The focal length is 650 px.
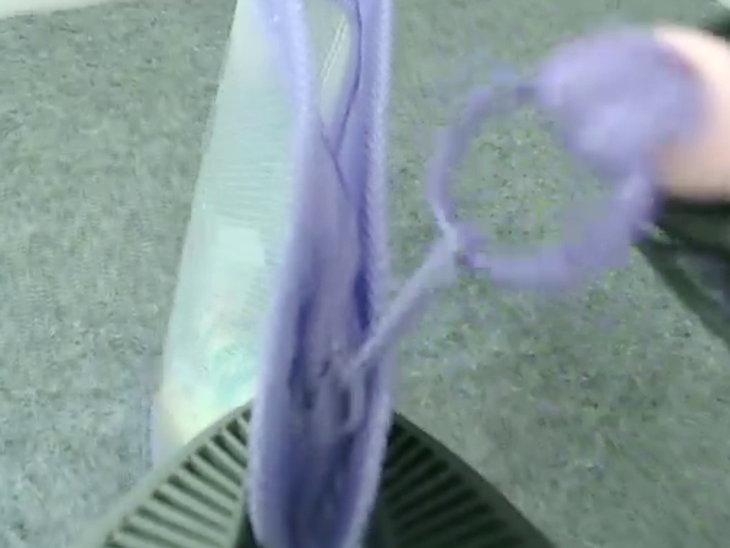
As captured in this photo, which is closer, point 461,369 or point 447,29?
point 461,369

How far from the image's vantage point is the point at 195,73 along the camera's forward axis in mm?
412

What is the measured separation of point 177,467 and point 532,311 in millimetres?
285

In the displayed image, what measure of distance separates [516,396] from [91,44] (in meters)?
0.330

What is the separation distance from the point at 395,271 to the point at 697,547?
7.67 inches

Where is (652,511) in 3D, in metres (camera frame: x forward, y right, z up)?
(0.308, 0.135, -0.111)

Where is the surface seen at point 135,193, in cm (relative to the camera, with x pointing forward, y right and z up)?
(35.1, -12.4, 4.3)

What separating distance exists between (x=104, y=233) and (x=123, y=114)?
86mm

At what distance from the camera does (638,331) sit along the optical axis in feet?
1.203

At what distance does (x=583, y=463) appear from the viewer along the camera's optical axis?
12.40 inches

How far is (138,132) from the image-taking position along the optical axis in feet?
1.232

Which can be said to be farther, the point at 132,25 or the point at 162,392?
the point at 132,25

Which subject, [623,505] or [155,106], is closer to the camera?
[623,505]

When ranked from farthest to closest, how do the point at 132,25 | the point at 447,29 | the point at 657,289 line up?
the point at 447,29, the point at 132,25, the point at 657,289

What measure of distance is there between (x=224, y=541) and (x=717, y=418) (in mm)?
331

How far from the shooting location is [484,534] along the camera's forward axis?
87mm

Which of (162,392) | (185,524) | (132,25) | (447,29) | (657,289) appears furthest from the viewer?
(447,29)

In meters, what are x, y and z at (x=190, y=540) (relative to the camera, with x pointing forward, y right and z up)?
(0.087, -0.023, -0.036)

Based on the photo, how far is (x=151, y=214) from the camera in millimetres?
345

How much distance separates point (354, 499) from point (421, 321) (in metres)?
0.244

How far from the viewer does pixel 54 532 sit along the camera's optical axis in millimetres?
251

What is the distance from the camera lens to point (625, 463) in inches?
12.58

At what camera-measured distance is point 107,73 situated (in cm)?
39.7
